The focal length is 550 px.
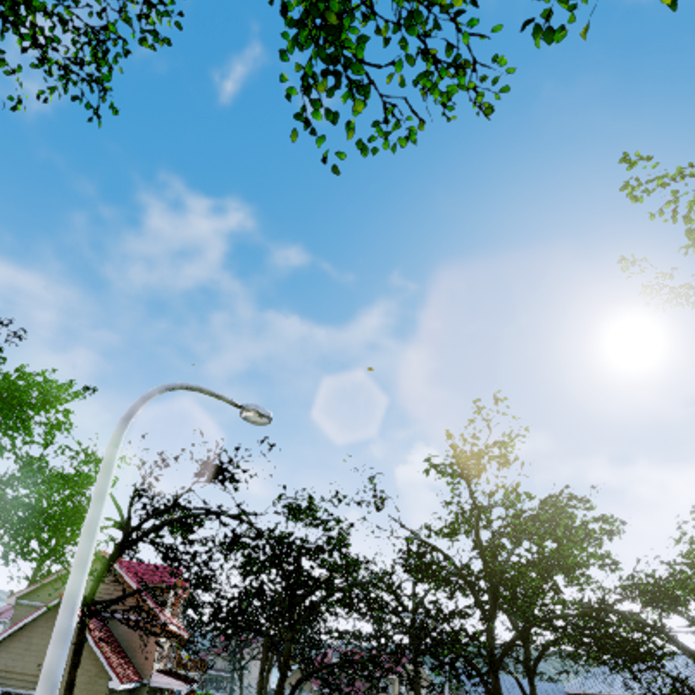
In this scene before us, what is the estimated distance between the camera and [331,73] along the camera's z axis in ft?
36.8

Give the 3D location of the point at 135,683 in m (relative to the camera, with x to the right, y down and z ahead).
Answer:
(-10.45, 16.59, 23.89)

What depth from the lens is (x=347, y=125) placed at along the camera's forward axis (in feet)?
40.0

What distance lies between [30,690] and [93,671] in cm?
275

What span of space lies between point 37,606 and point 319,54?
97.6 feet

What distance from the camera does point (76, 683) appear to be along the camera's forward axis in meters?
20.9

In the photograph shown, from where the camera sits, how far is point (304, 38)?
9.62m

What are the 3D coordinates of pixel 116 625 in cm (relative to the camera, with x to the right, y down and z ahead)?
(-1252, 1505, 2654)

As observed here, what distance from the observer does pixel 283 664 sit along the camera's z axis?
17235mm

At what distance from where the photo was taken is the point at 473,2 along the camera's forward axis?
2064cm

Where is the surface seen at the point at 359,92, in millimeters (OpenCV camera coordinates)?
(83, -4532, 11014)

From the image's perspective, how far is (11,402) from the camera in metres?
34.0

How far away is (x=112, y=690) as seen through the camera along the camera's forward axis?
21.6m

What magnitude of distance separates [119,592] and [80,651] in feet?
27.6

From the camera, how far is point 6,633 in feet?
69.3

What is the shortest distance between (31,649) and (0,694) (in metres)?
2.08
